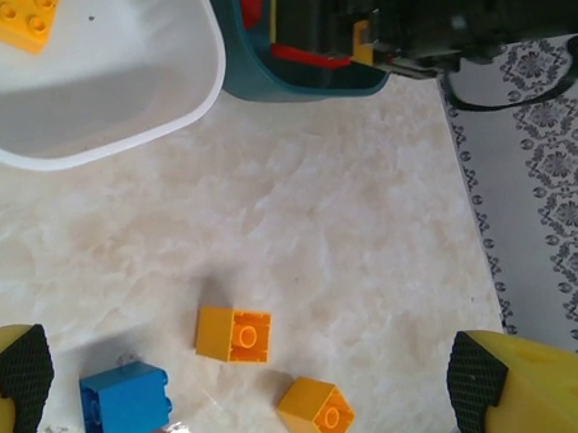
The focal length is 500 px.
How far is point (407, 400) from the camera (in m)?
0.46
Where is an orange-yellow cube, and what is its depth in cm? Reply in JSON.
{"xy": [23, 10], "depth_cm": 28.0}
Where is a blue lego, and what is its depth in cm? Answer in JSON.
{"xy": [125, 404], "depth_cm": 27.0}
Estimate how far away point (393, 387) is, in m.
0.45
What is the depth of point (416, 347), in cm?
47.7
